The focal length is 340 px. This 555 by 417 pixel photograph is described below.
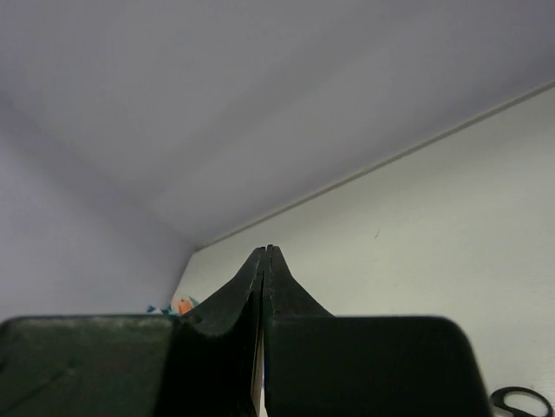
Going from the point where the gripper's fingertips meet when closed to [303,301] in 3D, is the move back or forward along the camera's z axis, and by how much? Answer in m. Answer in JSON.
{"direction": "back", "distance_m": 0.061}

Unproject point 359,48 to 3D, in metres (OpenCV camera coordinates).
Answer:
(0.145, -0.294, 0.617)

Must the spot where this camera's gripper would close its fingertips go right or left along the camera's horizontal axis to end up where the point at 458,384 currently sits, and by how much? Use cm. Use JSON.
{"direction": "right", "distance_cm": 2.1}

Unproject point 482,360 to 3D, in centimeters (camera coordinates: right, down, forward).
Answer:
(21.3, 15.6, 35.4)

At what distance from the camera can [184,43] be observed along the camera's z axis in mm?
670

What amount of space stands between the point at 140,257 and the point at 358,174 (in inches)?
25.02

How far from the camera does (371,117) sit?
70.6 cm

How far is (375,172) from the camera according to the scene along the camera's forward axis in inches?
28.89

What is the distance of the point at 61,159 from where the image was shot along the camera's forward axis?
34.86 inches

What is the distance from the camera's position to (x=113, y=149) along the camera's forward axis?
2.970 feet

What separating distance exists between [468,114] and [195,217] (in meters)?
0.761

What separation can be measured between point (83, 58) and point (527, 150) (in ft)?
2.809

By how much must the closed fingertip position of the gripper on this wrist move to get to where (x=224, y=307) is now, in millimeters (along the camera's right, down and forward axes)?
(-8, 4, -66)

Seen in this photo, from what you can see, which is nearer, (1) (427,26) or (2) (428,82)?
(1) (427,26)

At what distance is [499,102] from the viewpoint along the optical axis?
2.057 feet

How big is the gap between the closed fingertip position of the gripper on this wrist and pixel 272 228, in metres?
0.721

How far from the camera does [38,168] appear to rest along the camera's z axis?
835mm

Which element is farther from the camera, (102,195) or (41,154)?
(102,195)

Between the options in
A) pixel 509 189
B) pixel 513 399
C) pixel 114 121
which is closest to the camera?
pixel 513 399

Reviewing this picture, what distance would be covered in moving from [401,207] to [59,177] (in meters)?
0.824

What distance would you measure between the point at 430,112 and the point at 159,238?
2.621 feet

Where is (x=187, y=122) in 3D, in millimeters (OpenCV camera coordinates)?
(-214, -206, 801)

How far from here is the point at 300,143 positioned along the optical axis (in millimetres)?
787

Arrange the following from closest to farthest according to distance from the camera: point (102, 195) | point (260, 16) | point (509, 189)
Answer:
point (509, 189) < point (260, 16) < point (102, 195)

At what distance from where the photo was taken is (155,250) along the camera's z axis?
1007mm

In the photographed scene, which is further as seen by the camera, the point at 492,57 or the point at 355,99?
the point at 355,99

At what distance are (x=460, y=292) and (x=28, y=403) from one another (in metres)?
0.484
